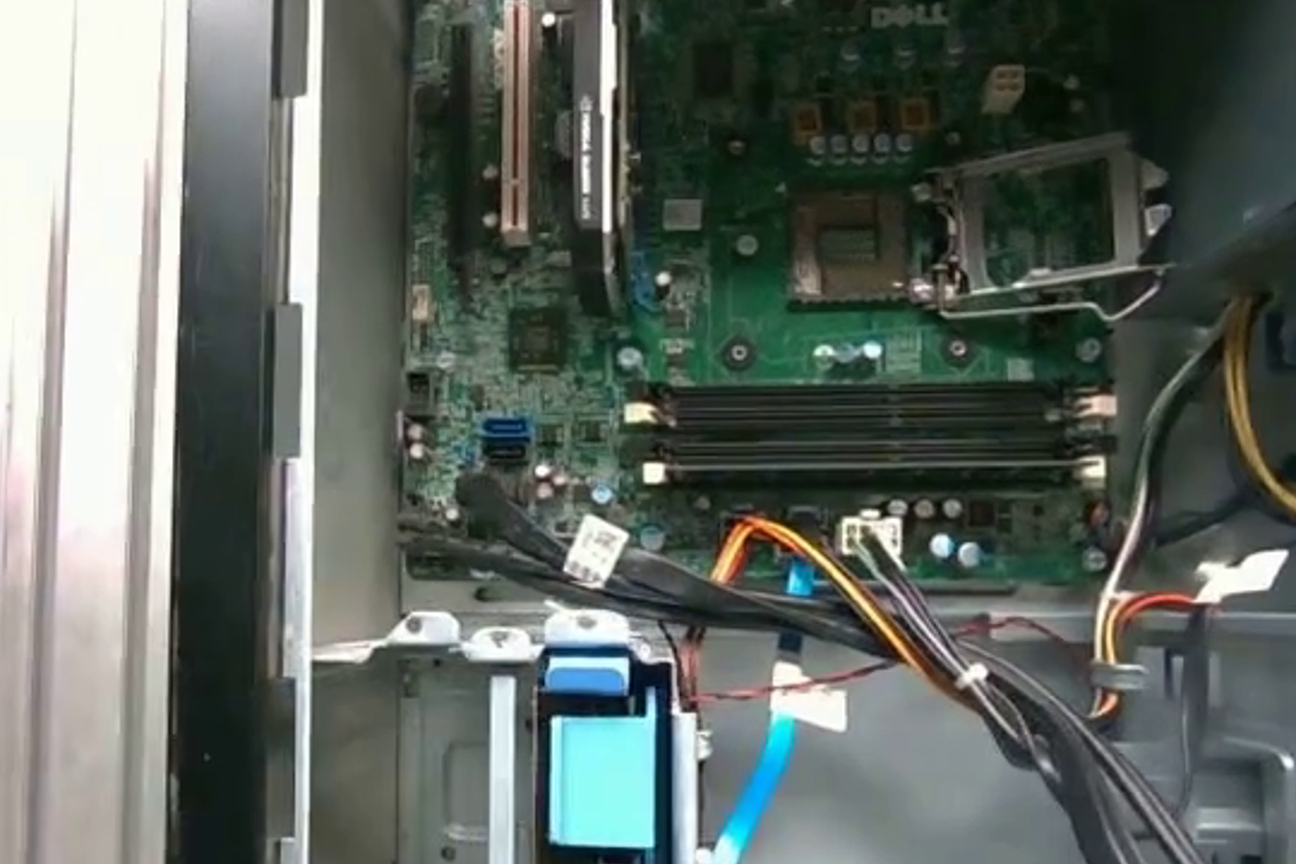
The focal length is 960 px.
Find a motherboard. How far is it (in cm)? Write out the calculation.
Pixel: (774, 241)
Opposite edges: (412, 266), (1131, 281)
Size in the image = √((1131 - 412)² + (281 - 266)²) = 719 px
True size ≈ 24.7 cm
Depth = focal length · true size / size in the image = 960 · 24.7 / 719 = 33.0 cm
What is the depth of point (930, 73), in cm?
33.7
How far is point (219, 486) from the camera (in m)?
0.191
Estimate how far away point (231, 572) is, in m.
0.190
